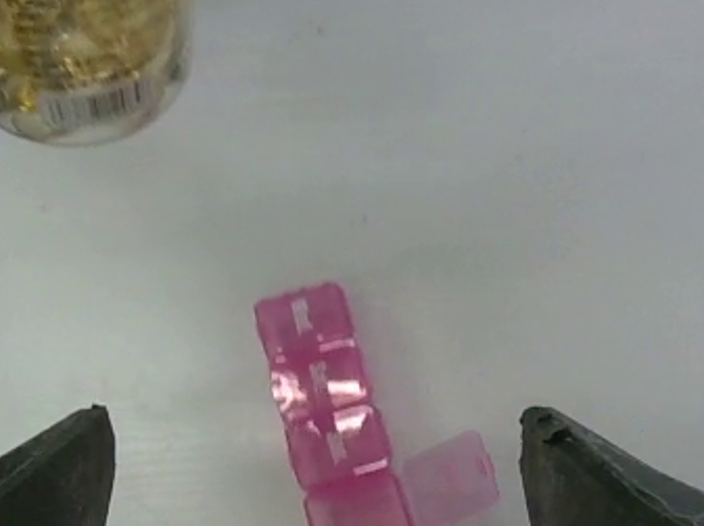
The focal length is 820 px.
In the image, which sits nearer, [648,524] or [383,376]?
[648,524]

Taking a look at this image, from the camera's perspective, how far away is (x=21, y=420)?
0.35 metres

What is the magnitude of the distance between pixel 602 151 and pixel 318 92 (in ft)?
0.47

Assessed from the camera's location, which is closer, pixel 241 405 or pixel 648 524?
pixel 648 524

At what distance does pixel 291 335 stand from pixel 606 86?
0.21 meters

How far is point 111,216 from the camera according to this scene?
0.40m

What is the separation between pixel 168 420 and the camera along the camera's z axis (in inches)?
13.74

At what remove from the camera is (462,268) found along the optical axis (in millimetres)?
376

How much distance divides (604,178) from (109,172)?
241 mm

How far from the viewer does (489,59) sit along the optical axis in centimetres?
42.9

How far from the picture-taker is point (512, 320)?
0.36m

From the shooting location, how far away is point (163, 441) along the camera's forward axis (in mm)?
345

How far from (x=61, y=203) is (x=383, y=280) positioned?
0.538 feet

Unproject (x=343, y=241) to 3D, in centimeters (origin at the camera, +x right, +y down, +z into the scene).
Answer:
(-0.4, -1.0, 38.5)

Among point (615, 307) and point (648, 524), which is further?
point (615, 307)

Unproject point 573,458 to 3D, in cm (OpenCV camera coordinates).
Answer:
(3.3, 2.9, 11.9)

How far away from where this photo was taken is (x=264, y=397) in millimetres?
352

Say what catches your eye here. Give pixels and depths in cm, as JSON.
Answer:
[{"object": "containers", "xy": [337, 456], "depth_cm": 31.6}]
